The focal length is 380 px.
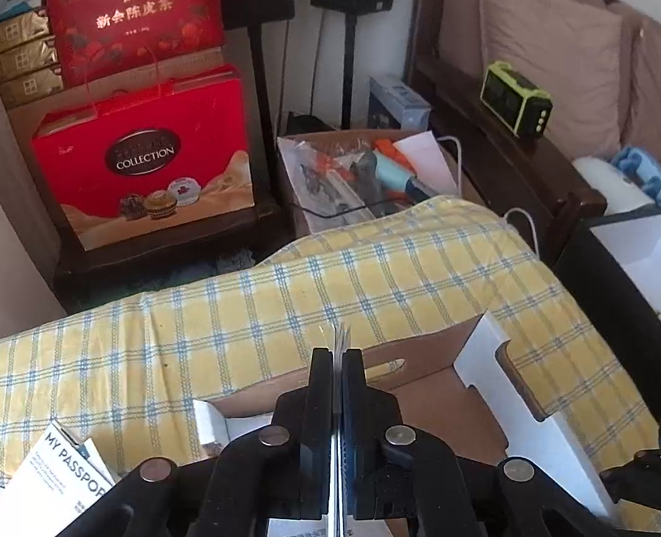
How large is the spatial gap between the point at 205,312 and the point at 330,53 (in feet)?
2.75

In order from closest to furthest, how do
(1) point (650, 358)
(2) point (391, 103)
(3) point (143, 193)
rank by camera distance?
(1) point (650, 358) → (3) point (143, 193) → (2) point (391, 103)

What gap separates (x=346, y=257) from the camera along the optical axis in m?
0.33

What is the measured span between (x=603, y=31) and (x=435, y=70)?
57.2 centimetres

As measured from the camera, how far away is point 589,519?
0.155 feet

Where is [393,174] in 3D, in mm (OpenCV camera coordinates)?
(114, -169, 667)

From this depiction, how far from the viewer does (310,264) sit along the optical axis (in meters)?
0.32

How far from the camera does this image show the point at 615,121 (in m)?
0.82

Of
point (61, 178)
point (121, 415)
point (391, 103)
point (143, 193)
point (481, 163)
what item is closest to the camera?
point (121, 415)

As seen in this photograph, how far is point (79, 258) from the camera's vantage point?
22.18 inches

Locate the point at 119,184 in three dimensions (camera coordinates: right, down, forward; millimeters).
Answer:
(-326, -128, 515)

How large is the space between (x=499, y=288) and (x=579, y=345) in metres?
0.09

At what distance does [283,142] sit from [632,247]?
0.60 meters

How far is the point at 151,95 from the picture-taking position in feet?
1.48

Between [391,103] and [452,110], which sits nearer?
[452,110]

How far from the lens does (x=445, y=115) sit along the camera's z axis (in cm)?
77.4

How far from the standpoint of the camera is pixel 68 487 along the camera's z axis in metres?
0.15

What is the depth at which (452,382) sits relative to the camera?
0.25 meters

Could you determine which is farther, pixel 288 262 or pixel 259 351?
pixel 288 262

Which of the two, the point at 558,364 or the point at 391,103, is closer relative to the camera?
the point at 558,364

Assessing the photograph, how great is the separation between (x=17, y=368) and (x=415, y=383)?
332mm

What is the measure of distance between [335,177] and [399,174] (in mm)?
116

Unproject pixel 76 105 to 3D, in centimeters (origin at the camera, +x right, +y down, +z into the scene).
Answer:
(-39.4, -25.1, 45.5)
